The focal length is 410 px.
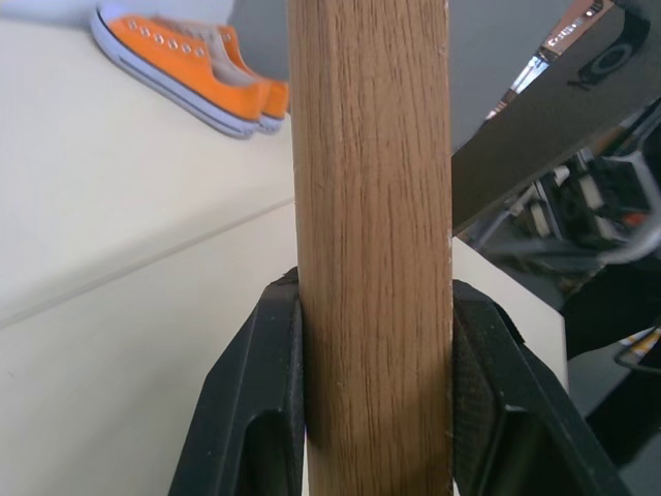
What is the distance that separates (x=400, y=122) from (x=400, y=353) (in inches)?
1.58

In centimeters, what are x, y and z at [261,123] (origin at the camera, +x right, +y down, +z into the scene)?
(-9.5, -17.1, 55.1)

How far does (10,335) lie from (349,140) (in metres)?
0.221

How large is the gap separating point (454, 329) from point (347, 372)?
21 mm

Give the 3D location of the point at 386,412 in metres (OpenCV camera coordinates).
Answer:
(0.009, 0.028, 0.070)

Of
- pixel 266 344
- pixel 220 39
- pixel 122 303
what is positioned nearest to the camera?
pixel 266 344

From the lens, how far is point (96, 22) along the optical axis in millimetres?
492

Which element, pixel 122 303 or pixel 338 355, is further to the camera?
pixel 122 303

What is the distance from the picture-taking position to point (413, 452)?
0.231 ft

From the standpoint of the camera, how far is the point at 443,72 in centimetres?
7.2

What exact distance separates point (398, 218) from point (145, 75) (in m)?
0.526

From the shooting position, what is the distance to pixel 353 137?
0.232 feet

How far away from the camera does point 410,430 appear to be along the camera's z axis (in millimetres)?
70

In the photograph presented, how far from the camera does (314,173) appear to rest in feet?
0.237

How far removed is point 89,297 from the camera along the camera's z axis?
0.794ft

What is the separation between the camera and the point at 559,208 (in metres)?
0.213

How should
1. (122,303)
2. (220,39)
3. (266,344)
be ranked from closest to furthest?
(266,344) < (122,303) < (220,39)

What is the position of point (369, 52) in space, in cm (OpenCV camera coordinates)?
(0.6, -3.5, 7.1)

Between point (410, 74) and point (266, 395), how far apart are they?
58 mm

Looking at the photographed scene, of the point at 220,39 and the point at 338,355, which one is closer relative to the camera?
the point at 338,355

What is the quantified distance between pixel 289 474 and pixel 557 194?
8.11 inches

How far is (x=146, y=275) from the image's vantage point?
0.907 feet
